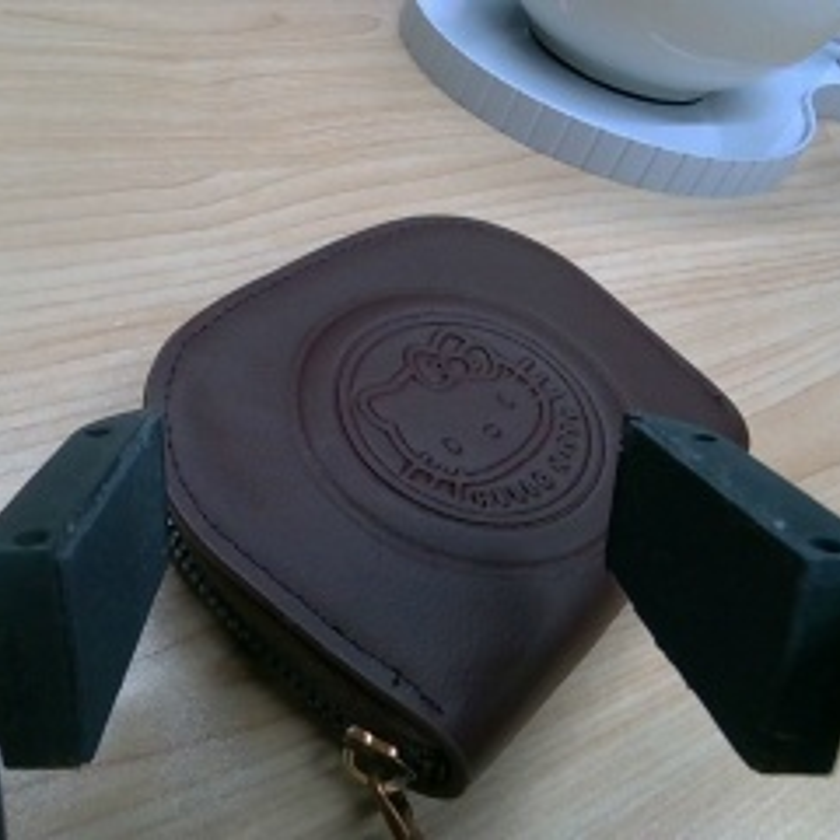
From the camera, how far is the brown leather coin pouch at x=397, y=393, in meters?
0.135

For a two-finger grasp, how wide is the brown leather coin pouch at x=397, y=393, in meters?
0.085

